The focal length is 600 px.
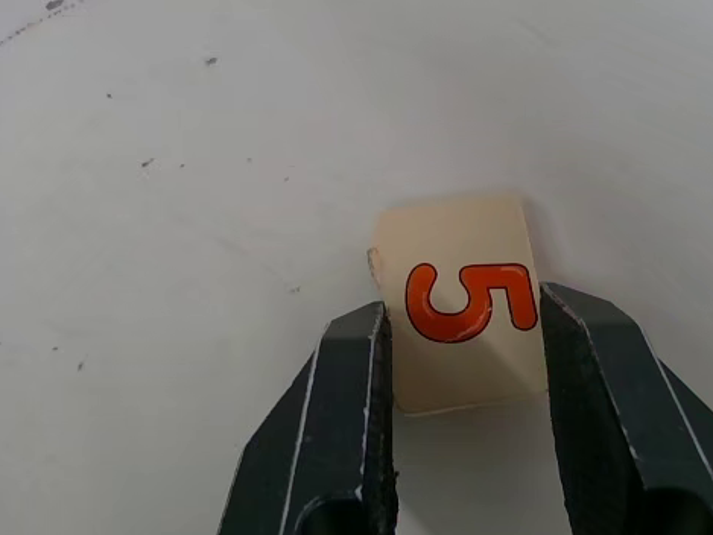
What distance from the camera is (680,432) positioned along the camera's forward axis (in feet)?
0.20

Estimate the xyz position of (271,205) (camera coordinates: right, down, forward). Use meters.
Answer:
(-0.016, -0.012, 0.114)

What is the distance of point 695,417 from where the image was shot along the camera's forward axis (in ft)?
0.20

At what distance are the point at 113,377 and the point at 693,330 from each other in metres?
0.10

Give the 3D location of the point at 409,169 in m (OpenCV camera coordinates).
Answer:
(0.010, -0.019, 0.114)

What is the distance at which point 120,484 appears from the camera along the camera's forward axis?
0.313 ft

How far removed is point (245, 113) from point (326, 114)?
0.054 ft

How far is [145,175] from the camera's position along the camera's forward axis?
0.390 feet

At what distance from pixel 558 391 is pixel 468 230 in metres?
0.03

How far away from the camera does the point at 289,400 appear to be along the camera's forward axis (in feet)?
0.23

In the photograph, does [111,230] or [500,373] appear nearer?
[500,373]

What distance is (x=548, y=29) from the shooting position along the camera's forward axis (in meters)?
0.12

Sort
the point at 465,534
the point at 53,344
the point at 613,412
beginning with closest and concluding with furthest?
the point at 613,412
the point at 465,534
the point at 53,344

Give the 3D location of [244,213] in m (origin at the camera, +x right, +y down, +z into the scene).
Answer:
(-0.021, -0.010, 0.114)

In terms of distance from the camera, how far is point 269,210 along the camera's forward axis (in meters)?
0.11

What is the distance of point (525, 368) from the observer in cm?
9.2

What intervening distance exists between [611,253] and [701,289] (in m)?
0.02

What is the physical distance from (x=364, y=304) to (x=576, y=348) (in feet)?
0.13

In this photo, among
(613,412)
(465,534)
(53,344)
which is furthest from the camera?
(53,344)

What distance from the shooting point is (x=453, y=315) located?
97 millimetres

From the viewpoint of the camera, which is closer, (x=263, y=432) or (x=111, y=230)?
(x=263, y=432)
